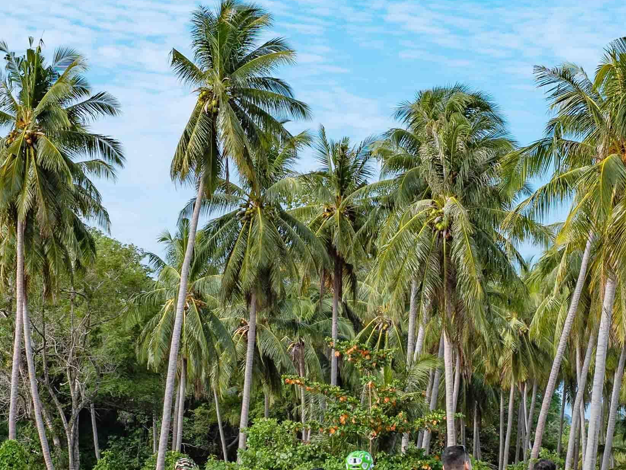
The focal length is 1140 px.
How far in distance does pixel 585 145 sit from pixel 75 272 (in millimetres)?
18748

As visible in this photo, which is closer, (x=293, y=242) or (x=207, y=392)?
(x=293, y=242)

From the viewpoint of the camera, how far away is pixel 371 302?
4621cm

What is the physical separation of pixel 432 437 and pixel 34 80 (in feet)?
69.5

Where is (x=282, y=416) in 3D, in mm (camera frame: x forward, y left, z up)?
(52177, 1413, -8401)

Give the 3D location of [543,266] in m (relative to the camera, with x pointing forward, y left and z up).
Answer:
(40.54, -8.19, -1.14)

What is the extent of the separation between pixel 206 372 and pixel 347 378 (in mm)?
5966

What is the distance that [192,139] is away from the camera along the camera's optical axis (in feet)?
112

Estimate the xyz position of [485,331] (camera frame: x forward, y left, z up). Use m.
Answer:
(32.39, -4.91, -2.77)

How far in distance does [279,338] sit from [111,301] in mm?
7361

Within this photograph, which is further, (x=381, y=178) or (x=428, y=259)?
(x=381, y=178)

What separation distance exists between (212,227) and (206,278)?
8393 millimetres

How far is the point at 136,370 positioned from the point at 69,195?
1556 cm

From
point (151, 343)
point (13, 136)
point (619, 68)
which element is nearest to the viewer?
point (619, 68)

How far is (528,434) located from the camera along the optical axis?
6052cm

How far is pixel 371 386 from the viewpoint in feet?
104

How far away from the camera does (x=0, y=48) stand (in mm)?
36755

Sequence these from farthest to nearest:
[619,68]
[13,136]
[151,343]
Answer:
[151,343], [13,136], [619,68]

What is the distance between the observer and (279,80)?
115 feet

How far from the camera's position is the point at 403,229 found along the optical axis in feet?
105

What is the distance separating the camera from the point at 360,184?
41825 mm

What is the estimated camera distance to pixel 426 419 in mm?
31385

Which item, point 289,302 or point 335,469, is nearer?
point 335,469
